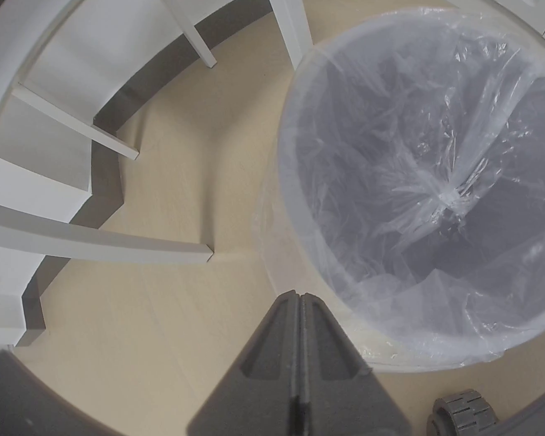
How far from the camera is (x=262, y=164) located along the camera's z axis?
0.387m

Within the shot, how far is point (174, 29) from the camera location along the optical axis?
41.5cm

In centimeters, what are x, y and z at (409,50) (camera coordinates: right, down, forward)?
(10.1, -12.4, 11.0)

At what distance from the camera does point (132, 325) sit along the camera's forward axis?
0.448 m

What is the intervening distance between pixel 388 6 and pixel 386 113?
0.563 meters

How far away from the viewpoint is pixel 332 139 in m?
0.137

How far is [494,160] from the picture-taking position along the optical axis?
0.388 ft

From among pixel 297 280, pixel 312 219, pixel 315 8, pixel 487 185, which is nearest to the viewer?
pixel 312 219

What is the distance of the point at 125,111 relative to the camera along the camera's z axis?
1.829 ft

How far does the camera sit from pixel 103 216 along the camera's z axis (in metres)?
0.510

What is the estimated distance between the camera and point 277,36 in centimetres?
44.9

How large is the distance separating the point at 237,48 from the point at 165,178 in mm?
401

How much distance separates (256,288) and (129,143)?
553 millimetres

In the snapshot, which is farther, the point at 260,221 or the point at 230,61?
the point at 230,61

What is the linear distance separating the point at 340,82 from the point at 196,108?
1.520 ft

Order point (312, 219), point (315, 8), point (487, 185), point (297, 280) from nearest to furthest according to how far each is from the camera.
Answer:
point (312, 219) → point (487, 185) → point (297, 280) → point (315, 8)

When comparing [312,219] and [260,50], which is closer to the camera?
[312,219]

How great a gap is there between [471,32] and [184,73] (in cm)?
68.2

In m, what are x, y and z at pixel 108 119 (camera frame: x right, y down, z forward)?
(-0.526, -0.286, 0.547)

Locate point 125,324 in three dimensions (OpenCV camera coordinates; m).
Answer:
(-0.362, 0.269, 0.458)

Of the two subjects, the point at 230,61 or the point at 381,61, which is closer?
the point at 381,61

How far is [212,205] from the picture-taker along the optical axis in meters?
0.412

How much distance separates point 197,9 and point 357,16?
434mm
